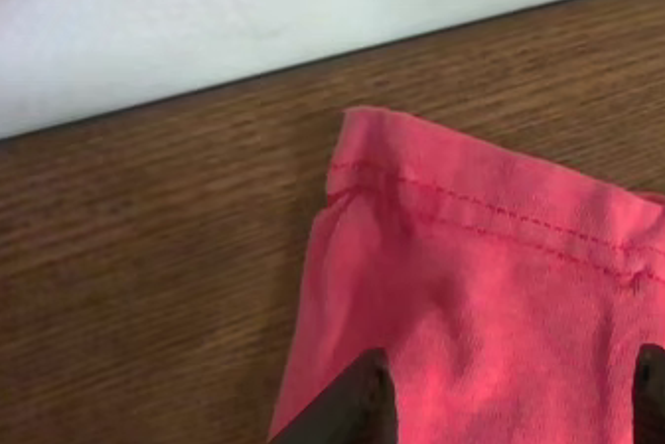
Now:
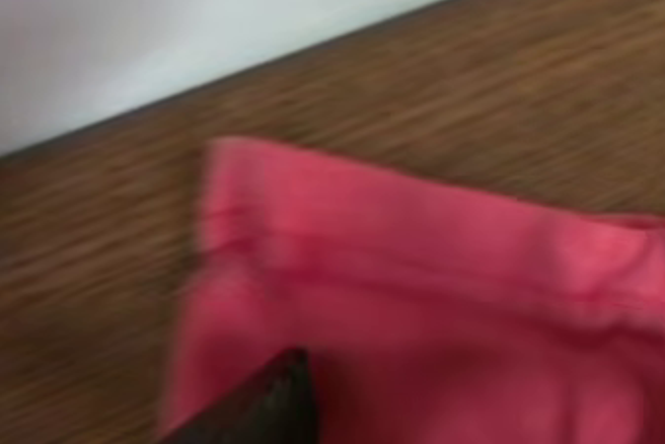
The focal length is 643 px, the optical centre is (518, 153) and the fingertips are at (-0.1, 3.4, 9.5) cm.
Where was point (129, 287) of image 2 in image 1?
[259, 218]
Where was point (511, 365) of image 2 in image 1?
[567, 293]
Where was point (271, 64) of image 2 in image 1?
[369, 50]
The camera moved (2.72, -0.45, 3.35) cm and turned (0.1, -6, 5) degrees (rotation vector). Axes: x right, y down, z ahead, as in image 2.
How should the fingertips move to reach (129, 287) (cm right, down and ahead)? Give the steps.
Match in image 1: (259, 218)
Lens distortion: small
Corrected for the turn = (259, 218) rotated by (-0.1, 6, -5) degrees = (341, 236)
Shift in x = 341 - 129 = 212 px
Pixels from centre = 341 - 518 = -177 px
Depth = (focal length * move right - pixels from centre * move ahead) / shift = (643 * 2.72 - (-177) * 3.35) / 212 = (1748.96 - (-592.95)) / 212 = 2341.91 / 212 = 11.0 cm
Right of the camera = (x - centre x) * depth / focal length = (129 - 518) * 11.0 / 643 = -6.7 cm
Down from the camera = (y - centre y) * depth / focal length = (287 - 153) * 11.0 / 643 = 2.3 cm
Offset = (right, down, depth) - fingertips = (-6.7, 2.3, 11.0) - (-0.1, 3.4, 9.5) = (-6.6, -1.1, 1.5) cm
Is that point where the fingertips would close? no
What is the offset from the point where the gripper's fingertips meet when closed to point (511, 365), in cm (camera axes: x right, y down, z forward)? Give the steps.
Match in image 1: (567, 293)
Lens distortion: small
Corrected for the turn = (567, 293) rotated by (-0.1, 6, -5) degrees = (648, 288)
Shift in x = 648 - 511 = 137 px
Pixels from centre = 648 - 518 = 130 px
Depth = (focal length * move right - pixels from centre * move ahead) / shift = (643 * 2.72 - 130 * 3.35) / 137 = (1748.96 - 435.5) / 137 = 1313.46 / 137 = 9.6 cm
Right of the camera = (x - centre x) * depth / focal length = (511 - 518) * 9.6 / 643 = -0.1 cm
Down from the camera = (y - centre y) * depth / focal length = (365 - 153) * 9.6 / 643 = 3.2 cm
Offset = (right, down, depth) - fingertips = (-0.1, 3.2, 9.6) - (-0.1, 3.4, 9.5) = (0.0, -0.2, 0.1) cm
Is that point where the fingertips would close? yes
